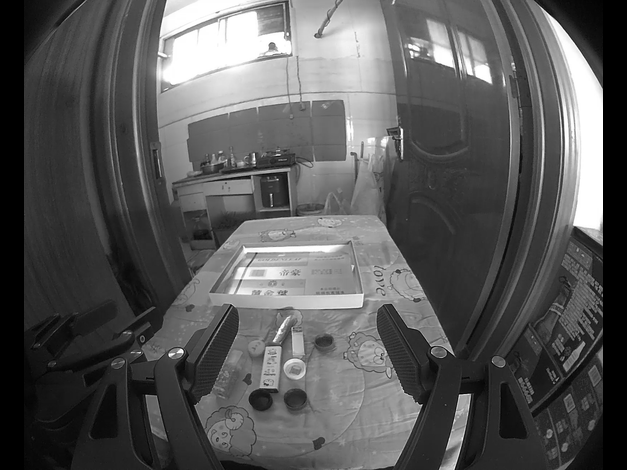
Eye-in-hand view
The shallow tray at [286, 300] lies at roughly 397mm from the camera.
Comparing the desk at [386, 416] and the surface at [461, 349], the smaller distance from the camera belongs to the desk at [386, 416].
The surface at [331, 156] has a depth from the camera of 2185mm.
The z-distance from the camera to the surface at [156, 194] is 391mm.
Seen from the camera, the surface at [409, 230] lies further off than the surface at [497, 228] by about 654mm.
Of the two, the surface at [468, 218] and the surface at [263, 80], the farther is the surface at [263, 80].
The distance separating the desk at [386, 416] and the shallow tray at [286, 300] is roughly 261mm.
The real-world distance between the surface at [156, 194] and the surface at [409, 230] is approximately 1097mm.
